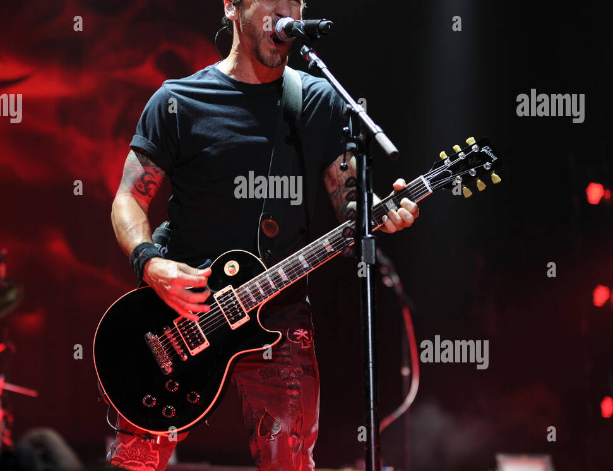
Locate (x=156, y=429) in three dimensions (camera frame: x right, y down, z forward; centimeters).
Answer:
(-52, 67, 271)

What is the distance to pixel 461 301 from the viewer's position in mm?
5121

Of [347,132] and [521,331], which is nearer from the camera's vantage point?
[347,132]

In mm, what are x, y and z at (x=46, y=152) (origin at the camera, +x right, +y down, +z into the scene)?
(-1775, -566, 5252)

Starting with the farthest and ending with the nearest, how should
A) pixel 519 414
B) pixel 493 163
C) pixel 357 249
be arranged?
pixel 519 414
pixel 493 163
pixel 357 249

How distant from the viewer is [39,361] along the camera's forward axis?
5.24 meters

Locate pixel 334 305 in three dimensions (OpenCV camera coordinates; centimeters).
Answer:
(19, 46, 520)

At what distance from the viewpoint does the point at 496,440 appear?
16.7ft

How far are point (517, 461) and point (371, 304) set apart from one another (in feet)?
10.3

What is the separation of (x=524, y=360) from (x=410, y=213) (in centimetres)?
260

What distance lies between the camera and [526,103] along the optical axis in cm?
506

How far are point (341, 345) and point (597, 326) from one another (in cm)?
163

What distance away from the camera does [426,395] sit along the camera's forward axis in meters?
5.07

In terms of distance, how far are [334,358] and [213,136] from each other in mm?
2594

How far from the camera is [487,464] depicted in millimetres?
5082

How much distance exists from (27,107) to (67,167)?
0.50 meters

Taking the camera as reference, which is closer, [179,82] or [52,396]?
[179,82]

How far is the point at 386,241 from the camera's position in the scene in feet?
16.8

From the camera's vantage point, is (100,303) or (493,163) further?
(100,303)

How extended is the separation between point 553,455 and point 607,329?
0.87 metres

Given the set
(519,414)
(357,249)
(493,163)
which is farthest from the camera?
(519,414)

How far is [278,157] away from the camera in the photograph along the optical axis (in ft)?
9.61

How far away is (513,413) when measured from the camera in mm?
5074
